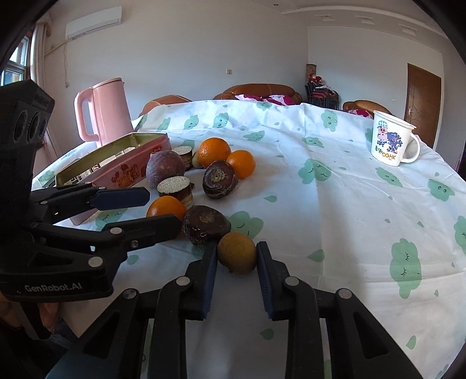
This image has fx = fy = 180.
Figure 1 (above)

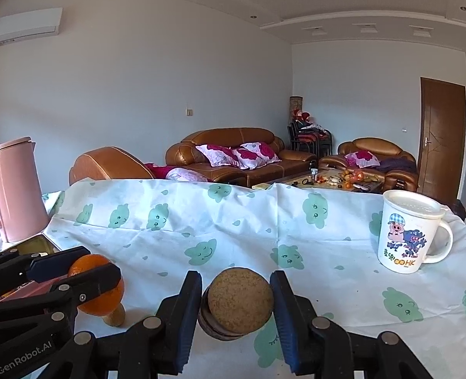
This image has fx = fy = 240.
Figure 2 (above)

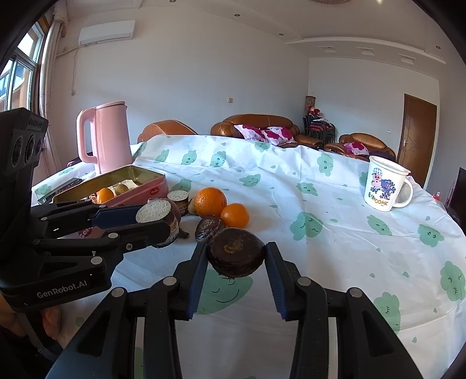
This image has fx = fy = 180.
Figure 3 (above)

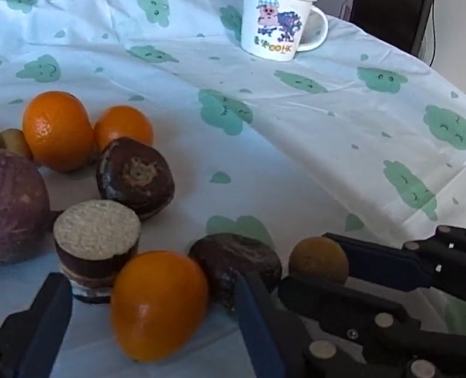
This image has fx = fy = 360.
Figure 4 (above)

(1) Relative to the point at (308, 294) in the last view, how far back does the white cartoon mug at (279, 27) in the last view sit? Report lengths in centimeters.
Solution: About 27.8 cm further away.
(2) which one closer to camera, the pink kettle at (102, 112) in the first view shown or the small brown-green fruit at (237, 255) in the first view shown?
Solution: The small brown-green fruit is in front.
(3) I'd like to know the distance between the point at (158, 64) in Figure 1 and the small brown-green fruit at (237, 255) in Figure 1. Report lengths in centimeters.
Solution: About 275.7 cm apart.
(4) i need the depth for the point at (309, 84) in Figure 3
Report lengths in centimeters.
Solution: I'd estimate 374.8 cm.
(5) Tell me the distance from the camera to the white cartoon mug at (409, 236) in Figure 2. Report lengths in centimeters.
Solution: Estimated at 23.4 cm.
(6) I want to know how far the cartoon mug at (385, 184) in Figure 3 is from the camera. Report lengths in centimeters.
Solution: 25.6 cm.
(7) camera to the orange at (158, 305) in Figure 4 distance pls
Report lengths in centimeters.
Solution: Estimated at 10.8 cm.
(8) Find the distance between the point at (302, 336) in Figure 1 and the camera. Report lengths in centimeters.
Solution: Roughly 4.4 cm from the viewpoint.
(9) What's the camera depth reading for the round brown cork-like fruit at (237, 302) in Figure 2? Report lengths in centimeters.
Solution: The round brown cork-like fruit at (237, 302) in Figure 2 sits about 9.7 cm away.
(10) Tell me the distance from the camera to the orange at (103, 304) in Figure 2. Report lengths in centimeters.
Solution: 13.4 cm or so.
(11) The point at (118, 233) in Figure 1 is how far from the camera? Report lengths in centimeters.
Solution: Roughly 7.9 cm from the viewpoint.
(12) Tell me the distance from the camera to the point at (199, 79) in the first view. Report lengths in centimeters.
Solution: The camera is 224.2 cm from the point at (199, 79) in the first view.
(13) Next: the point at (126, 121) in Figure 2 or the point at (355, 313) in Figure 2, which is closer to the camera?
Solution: The point at (355, 313) in Figure 2, I think.
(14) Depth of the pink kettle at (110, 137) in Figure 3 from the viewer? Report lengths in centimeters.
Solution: I'd estimate 40.9 cm.
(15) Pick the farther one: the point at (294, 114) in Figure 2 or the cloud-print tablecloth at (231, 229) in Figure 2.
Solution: The point at (294, 114) in Figure 2, by depth.
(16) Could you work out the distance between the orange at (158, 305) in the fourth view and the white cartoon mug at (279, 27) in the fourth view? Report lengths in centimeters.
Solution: Roughly 39.5 cm.
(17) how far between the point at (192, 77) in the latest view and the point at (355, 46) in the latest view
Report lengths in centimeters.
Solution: Looks like 25.9 cm.
